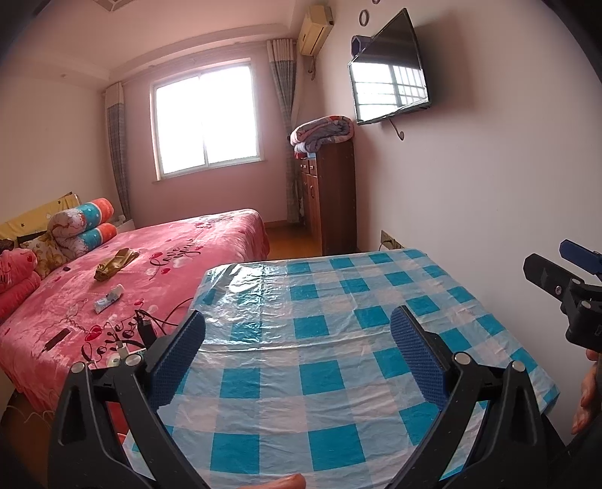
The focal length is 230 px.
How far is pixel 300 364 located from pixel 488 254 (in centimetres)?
67.5

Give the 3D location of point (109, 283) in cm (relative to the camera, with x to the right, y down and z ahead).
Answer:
(-87.4, 17.8, 79.8)

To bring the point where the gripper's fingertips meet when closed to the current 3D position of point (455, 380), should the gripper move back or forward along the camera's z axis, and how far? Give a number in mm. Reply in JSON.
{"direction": "back", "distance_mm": 76}

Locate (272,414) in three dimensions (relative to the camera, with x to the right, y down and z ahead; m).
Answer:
(-0.030, 0.207, 0.227)

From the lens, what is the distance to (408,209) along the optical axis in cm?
105.3

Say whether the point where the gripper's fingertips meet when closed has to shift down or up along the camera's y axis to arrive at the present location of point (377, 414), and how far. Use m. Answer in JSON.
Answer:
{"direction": "down", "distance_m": 0.169}

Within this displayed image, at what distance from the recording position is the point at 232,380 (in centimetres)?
27.6

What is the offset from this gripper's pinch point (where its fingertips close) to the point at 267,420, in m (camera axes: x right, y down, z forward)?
(-0.035, 0.176, 0.087)

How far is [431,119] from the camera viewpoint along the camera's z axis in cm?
69.6

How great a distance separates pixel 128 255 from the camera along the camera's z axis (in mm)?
1025

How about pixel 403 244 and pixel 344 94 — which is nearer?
pixel 403 244

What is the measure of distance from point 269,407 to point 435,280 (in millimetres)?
441

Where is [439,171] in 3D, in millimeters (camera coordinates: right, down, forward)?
(558, -290, 746)

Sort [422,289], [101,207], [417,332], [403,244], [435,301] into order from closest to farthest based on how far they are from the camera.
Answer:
[417,332] < [435,301] < [422,289] < [403,244] < [101,207]

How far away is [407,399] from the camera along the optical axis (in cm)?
22.1

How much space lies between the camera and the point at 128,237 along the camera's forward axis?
1584 millimetres

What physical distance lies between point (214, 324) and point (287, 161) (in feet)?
8.174

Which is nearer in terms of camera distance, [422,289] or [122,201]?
[422,289]

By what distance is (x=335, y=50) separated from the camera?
4.844 ft

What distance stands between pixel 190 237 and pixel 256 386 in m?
1.206

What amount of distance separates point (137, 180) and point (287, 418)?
326.3cm

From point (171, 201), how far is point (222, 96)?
148.8cm

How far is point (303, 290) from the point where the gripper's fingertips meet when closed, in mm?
365

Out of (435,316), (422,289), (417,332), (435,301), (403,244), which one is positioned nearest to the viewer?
(417,332)

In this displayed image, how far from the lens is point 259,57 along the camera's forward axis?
2.101 metres

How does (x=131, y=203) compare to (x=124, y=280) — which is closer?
(x=124, y=280)

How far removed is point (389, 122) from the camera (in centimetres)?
103.1
